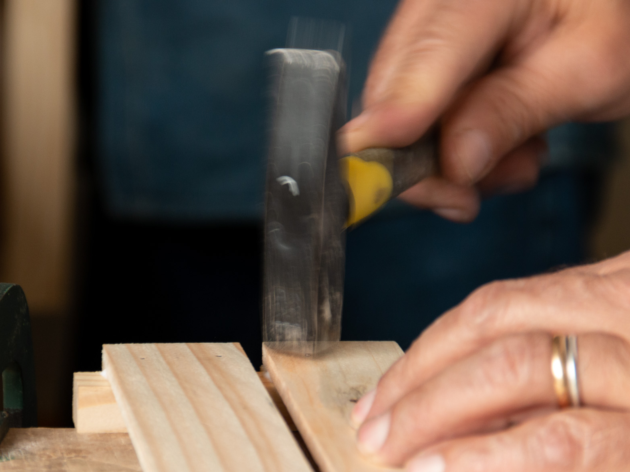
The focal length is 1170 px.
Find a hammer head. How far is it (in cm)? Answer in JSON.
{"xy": [303, 202], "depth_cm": 41.1}
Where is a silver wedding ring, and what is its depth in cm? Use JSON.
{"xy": [565, 371], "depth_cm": 35.2}
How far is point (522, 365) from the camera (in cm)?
35.3
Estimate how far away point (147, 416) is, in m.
0.381
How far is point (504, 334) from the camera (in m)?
0.369
